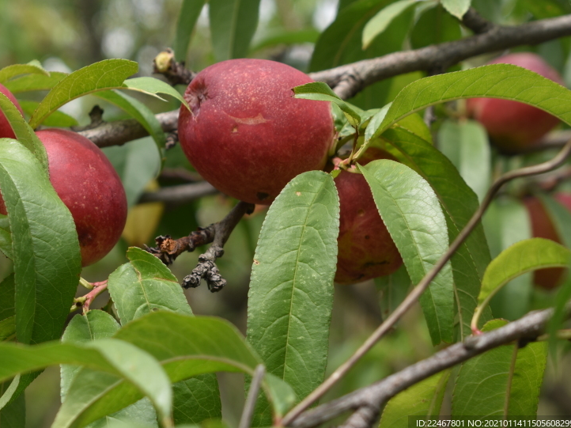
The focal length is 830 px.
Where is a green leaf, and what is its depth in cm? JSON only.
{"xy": [295, 282], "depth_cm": 28.8}
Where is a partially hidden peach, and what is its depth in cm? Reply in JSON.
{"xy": [253, 128], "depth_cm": 32.7}
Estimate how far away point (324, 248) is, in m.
0.293
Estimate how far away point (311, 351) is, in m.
0.277
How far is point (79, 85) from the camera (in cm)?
33.5
